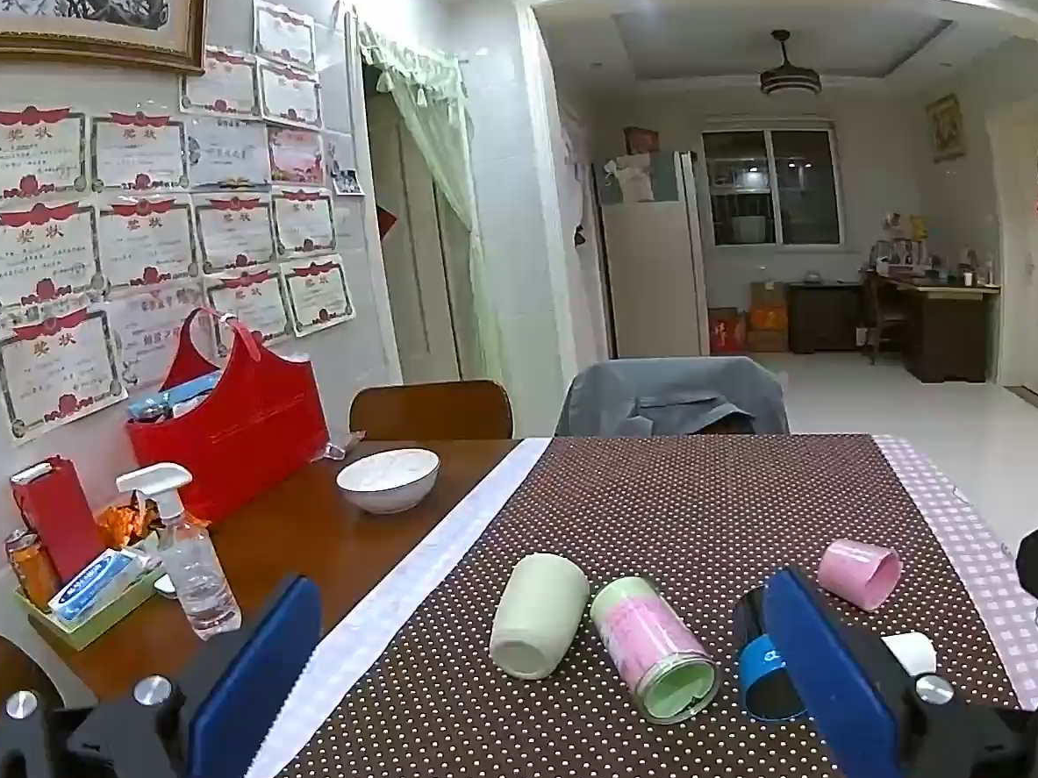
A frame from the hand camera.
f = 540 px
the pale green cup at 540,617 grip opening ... 73 millimeters
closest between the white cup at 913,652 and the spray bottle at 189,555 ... the white cup
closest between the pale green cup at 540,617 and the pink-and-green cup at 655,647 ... the pink-and-green cup
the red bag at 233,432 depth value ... 879 millimeters
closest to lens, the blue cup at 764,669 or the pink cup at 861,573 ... the blue cup
